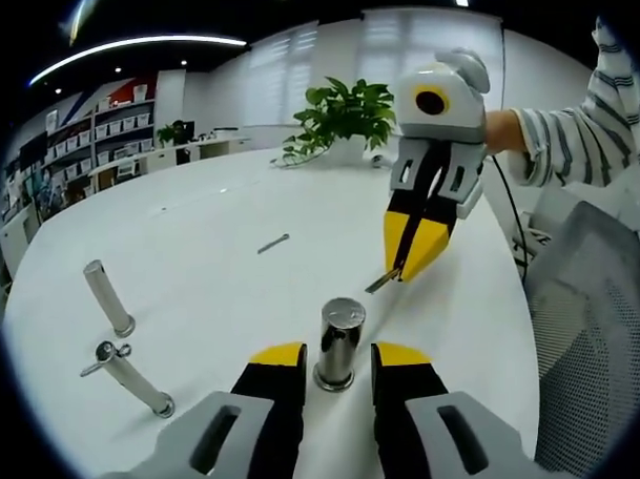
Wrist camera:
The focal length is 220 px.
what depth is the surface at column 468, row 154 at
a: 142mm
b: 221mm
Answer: a
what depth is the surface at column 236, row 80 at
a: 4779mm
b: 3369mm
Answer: b
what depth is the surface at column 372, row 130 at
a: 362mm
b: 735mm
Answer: b
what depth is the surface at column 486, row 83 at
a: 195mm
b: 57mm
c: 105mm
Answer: c
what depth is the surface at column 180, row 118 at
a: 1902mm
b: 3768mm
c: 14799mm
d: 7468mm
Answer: b
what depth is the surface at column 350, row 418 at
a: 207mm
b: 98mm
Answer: b
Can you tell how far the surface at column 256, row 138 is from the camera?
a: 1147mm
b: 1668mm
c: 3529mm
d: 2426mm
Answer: c
